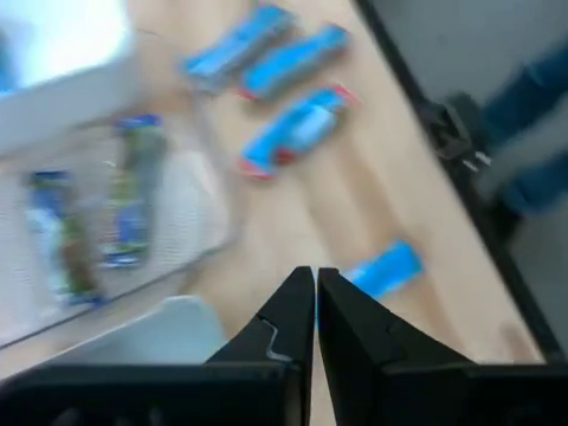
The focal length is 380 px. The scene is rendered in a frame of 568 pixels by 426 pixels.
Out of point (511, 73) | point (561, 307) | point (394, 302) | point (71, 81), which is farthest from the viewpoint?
point (511, 73)

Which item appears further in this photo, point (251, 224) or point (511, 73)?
point (511, 73)

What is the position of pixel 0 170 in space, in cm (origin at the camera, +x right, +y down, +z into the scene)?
(-26.2, -3.9, 34.8)

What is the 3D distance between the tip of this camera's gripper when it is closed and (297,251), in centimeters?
24.1

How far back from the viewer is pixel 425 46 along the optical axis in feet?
4.507

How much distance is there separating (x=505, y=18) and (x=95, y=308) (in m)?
1.682

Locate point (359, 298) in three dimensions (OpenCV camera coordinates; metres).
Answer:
(0.016, 0.019, 0.083)

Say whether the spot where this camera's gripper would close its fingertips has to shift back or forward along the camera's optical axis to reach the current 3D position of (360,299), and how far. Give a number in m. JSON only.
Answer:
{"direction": "back", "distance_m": 0.027}

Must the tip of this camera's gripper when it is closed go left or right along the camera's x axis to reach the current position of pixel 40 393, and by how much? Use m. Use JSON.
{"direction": "left", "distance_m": 0.031}

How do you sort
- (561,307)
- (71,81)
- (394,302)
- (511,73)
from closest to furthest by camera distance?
(71,81)
(394,302)
(561,307)
(511,73)

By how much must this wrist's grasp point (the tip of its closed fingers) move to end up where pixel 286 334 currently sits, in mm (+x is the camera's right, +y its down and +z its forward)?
(-8, 1, -43)

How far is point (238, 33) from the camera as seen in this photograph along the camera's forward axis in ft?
1.224

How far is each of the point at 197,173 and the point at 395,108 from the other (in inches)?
8.19

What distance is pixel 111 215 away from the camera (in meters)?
0.339

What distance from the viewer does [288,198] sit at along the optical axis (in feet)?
1.183

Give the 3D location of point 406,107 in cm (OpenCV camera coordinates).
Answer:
(12.4, -10.7, 38.9)

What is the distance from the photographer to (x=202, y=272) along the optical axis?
34.0 cm

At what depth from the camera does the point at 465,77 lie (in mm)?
1359

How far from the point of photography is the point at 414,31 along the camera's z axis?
1383 millimetres

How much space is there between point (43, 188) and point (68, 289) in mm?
88

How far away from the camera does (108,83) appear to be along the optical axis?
1.052ft

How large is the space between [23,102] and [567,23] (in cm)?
181.2

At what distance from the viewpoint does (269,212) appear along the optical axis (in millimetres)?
357

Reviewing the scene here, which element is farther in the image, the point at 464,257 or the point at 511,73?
the point at 511,73

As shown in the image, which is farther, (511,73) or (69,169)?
(511,73)

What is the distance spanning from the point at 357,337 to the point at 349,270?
0.945ft

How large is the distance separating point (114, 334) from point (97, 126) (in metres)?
0.195
